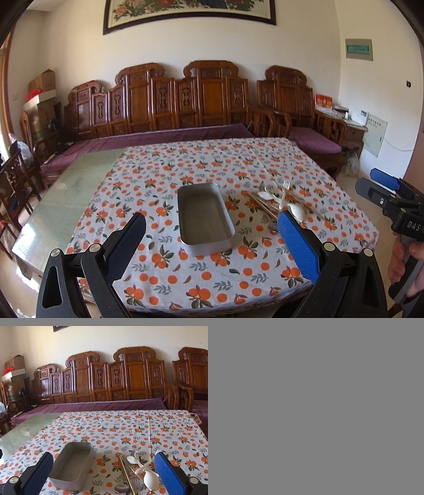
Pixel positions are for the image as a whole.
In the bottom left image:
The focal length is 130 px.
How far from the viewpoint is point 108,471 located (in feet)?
1.34

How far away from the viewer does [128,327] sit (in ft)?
4.37

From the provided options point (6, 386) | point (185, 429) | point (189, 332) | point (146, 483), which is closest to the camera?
point (146, 483)

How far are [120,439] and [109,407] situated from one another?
0.78 m

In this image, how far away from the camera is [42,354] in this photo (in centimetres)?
180.3

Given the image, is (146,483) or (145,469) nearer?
(146,483)

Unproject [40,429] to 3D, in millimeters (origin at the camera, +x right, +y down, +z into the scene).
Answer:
(-441, 130, 802)

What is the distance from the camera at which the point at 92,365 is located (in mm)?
1589

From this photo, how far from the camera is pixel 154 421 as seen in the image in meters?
0.70

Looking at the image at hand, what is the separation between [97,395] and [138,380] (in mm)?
546

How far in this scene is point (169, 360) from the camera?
4.337ft

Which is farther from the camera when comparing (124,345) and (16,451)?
(124,345)

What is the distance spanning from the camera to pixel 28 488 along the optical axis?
0.07 metres

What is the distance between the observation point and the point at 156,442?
1.687ft

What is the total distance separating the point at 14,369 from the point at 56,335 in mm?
970

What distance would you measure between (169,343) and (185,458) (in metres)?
1.42

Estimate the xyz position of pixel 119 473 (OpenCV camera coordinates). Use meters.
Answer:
(0.055, 0.214, 0.391)
